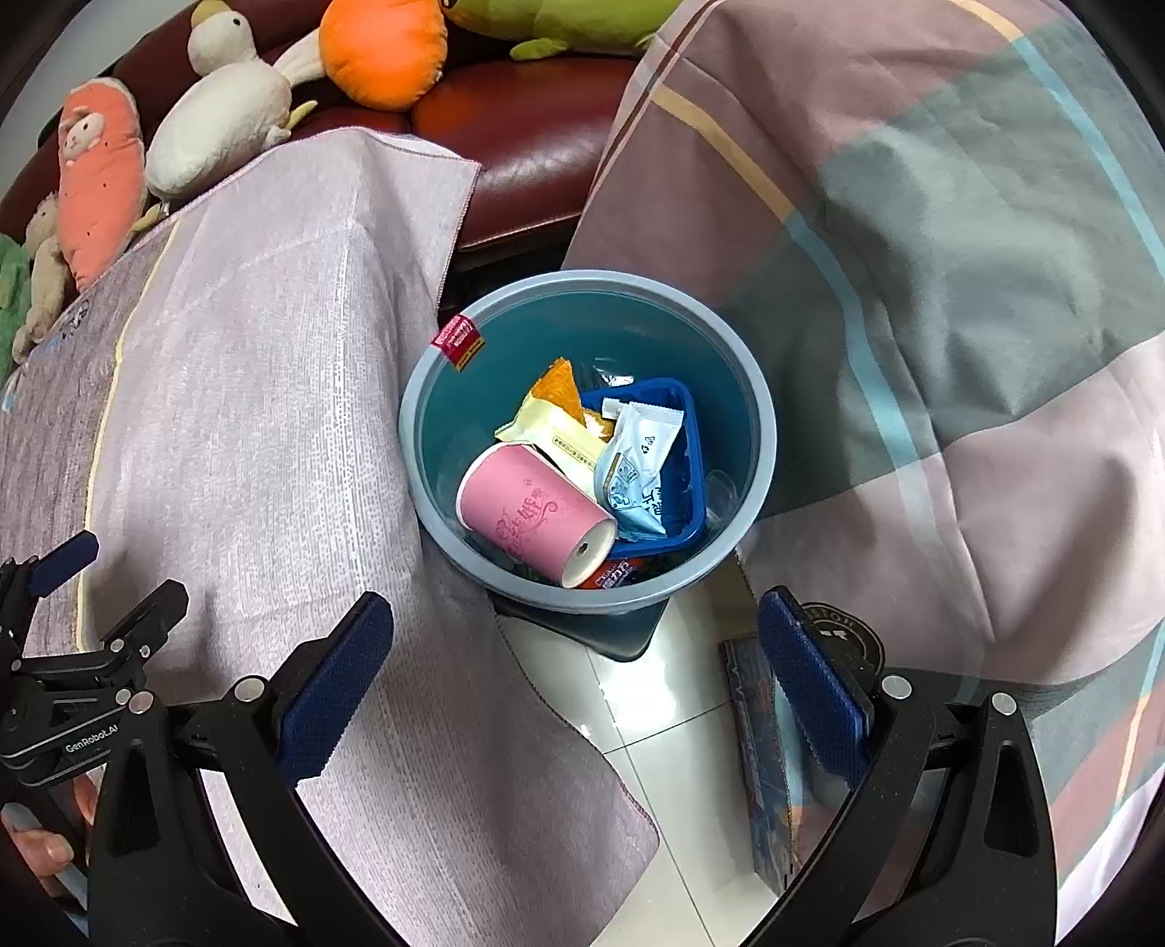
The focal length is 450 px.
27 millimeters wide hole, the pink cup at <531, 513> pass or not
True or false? False
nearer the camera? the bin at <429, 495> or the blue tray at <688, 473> bin
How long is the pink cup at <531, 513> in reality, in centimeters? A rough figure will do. 10
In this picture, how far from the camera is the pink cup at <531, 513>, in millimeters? 255
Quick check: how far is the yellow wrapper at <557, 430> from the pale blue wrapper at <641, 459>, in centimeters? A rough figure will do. 6
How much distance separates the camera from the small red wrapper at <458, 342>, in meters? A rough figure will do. 0.29
